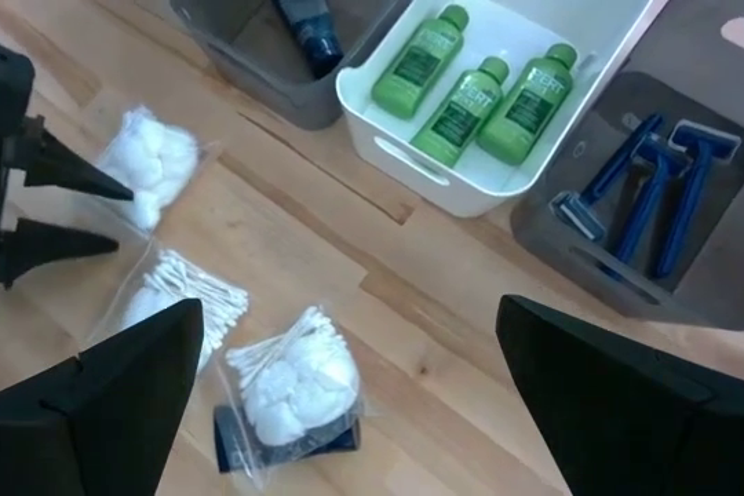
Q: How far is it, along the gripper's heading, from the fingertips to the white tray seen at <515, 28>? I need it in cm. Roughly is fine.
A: 32 cm.
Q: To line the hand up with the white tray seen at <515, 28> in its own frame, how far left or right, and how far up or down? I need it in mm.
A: 152 mm right / 94 mm up.
